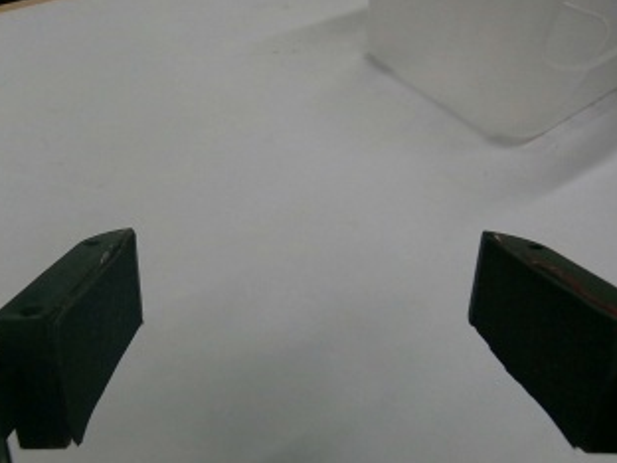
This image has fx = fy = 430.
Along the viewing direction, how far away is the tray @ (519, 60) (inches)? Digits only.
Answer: 8.3
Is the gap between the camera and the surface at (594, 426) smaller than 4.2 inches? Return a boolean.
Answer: True
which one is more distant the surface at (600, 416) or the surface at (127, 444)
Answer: surface at (127, 444)
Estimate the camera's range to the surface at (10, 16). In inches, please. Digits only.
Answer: 12.5
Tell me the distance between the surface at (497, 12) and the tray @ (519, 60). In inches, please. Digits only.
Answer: 0.9
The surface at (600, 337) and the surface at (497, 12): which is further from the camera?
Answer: surface at (497, 12)
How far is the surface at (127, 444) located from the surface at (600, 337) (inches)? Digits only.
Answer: 5.4
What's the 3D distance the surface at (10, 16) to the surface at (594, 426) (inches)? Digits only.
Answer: 16.7
